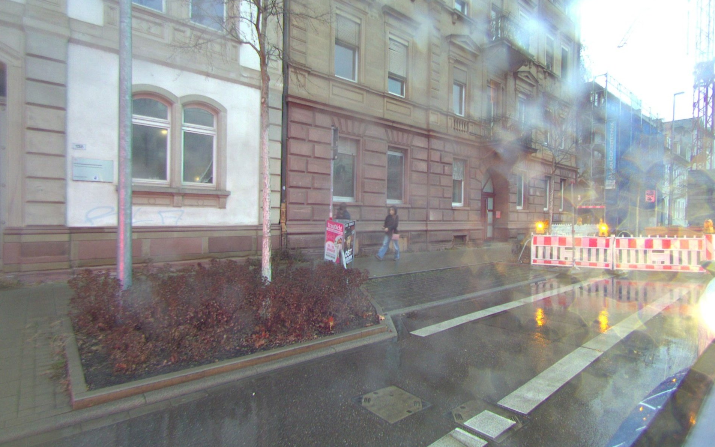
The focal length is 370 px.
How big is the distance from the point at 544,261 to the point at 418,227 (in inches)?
164

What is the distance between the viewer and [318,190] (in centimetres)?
1065

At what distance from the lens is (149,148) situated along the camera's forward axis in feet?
26.6

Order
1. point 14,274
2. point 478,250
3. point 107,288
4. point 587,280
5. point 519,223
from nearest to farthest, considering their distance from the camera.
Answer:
1. point 107,288
2. point 14,274
3. point 478,250
4. point 519,223
5. point 587,280

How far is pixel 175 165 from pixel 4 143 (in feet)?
9.44

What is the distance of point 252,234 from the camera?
950 centimetres

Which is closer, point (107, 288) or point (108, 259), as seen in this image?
point (107, 288)

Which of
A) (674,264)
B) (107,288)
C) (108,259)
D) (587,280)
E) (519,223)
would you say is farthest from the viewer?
(587,280)

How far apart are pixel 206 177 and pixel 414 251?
7288 mm

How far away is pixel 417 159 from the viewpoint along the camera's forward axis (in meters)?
13.5

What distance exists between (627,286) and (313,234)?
9007 millimetres

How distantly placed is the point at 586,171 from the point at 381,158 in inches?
737

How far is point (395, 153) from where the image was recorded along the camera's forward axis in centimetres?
1306

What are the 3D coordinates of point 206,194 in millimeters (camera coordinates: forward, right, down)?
(8744, -3551, -659)

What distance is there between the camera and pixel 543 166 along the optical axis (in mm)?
20137

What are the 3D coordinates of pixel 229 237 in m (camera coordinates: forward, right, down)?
(9.10, -3.15, 0.32)

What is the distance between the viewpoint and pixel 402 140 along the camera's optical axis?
12968 millimetres

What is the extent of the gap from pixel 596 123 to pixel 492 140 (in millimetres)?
15223

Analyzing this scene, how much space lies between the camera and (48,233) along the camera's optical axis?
6.83 meters

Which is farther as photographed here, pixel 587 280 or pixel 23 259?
pixel 587 280

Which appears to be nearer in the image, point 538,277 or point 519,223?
point 538,277

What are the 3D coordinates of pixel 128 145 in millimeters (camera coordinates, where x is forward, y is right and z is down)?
(7725, -4797, -1580)

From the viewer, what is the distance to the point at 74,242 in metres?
7.11
